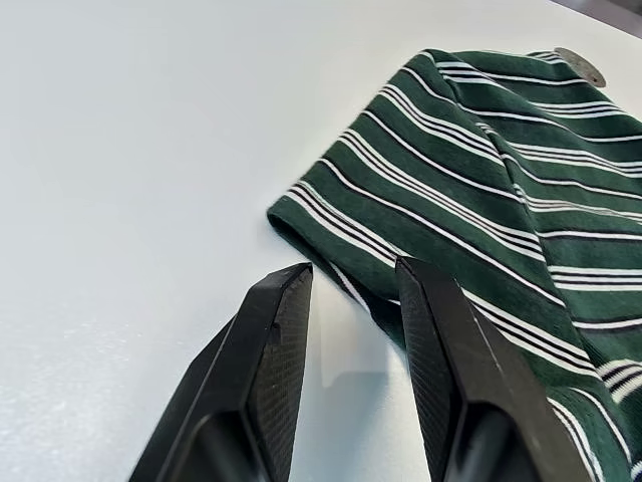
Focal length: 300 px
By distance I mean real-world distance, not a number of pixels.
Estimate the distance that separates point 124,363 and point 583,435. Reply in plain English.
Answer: Close to 148 millimeters.
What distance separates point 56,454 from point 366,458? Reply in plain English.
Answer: I get 90 millimeters.
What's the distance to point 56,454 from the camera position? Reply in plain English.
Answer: Looks like 84 millimeters.
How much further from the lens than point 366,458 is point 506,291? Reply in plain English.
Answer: Point 506,291 sits 28 millimeters further back.
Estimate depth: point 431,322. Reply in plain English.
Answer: I'd say 63 millimeters.
